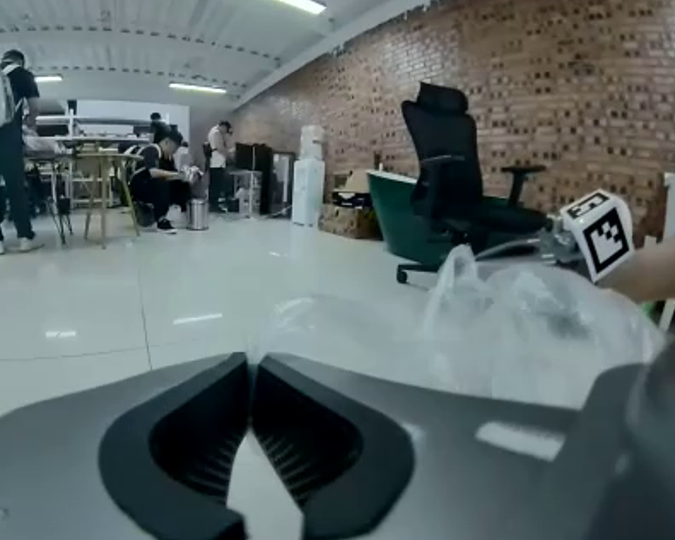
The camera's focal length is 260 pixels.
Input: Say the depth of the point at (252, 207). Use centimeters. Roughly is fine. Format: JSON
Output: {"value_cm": 401}
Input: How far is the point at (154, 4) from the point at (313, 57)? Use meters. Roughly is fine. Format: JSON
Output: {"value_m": 2.36}
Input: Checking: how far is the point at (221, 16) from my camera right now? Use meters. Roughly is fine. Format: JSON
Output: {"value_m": 2.23}
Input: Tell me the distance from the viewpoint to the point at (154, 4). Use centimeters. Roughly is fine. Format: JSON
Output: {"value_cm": 163}
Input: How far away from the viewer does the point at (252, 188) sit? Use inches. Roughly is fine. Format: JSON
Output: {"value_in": 157}
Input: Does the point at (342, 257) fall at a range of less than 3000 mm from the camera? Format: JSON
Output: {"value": true}
